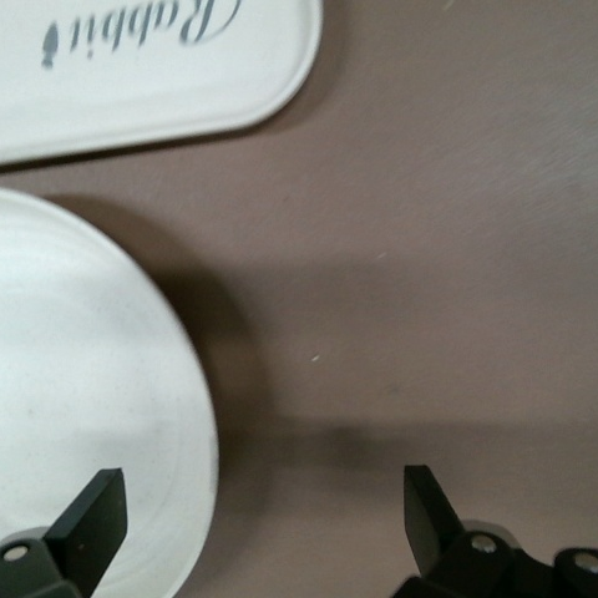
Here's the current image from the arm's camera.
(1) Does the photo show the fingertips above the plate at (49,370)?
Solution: no
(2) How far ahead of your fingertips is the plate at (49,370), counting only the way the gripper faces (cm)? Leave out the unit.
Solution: 5
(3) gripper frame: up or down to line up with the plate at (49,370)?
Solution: up
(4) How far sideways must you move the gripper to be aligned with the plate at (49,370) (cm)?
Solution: 10 to the left
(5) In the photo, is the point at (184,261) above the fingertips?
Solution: yes
